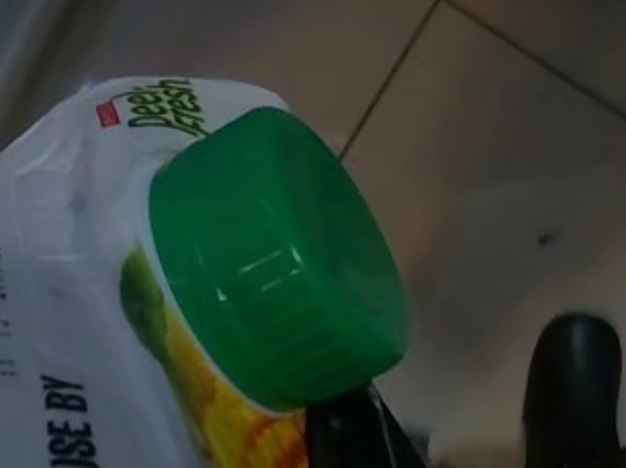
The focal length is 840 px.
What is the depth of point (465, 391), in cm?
70.0
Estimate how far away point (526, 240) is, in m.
0.694
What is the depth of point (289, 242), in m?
0.068
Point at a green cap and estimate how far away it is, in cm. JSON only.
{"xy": [273, 256], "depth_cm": 6.9}
